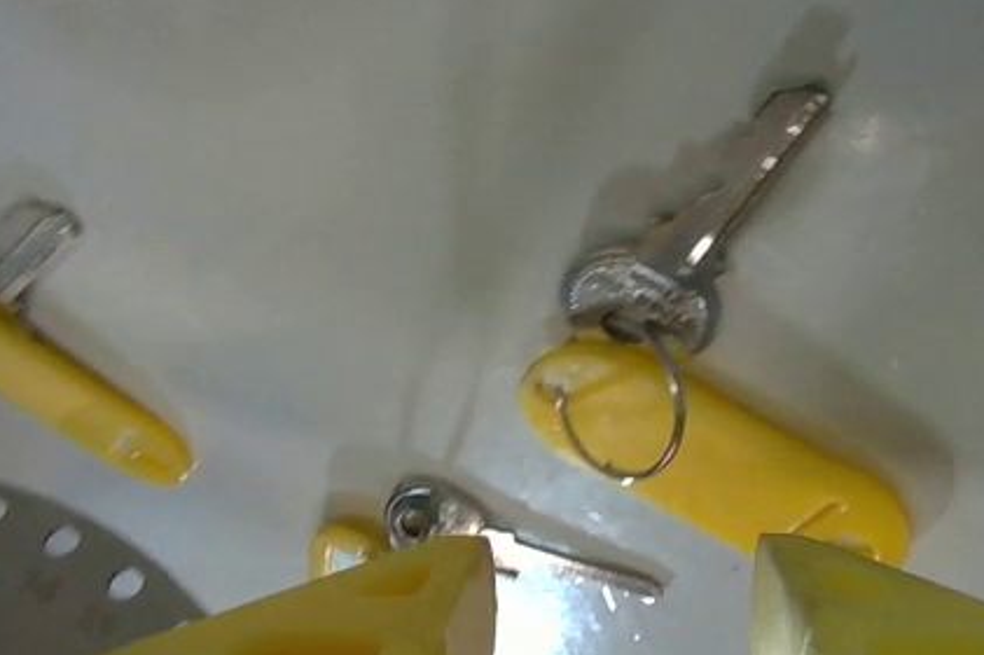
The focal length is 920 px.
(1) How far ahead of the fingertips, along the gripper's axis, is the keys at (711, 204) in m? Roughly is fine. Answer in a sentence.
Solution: Ignoring sideways offset, the keys at (711, 204) are ahead of the fingertips along the gripper's axis by 0.01 metres.
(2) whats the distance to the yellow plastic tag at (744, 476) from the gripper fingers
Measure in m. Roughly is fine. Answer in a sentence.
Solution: The gap between the jaw tips and the yellow plastic tag at (744, 476) is about 0.02 metres.
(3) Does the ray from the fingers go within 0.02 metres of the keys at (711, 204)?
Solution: no
